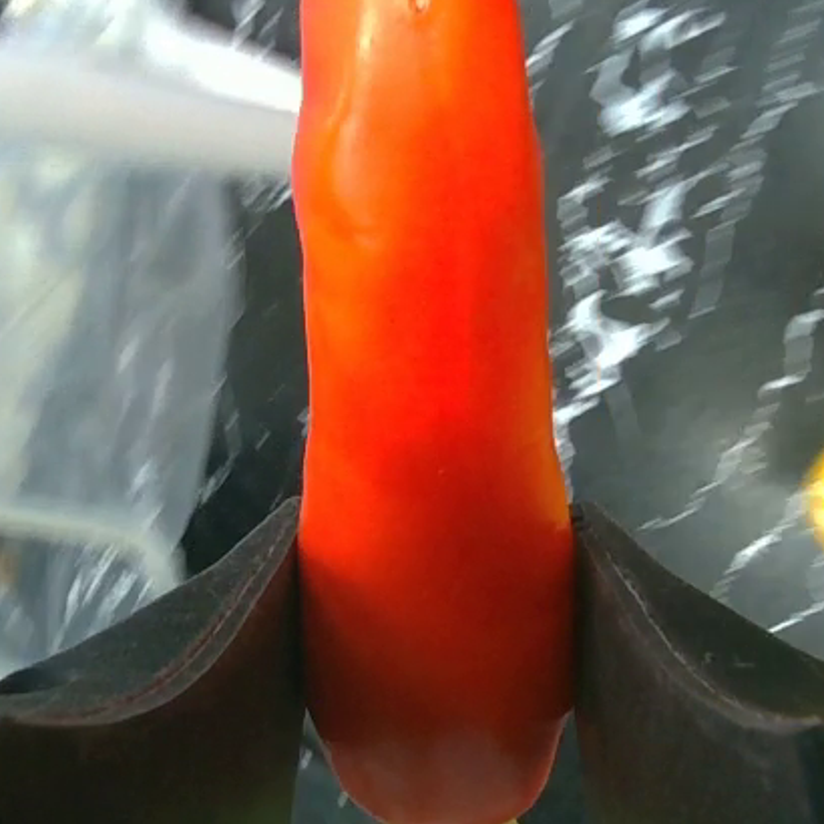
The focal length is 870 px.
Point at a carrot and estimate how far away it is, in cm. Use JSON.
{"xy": [437, 511], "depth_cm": 10.3}
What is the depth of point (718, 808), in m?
0.062
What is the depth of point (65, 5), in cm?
41.7
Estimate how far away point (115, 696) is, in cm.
6.7
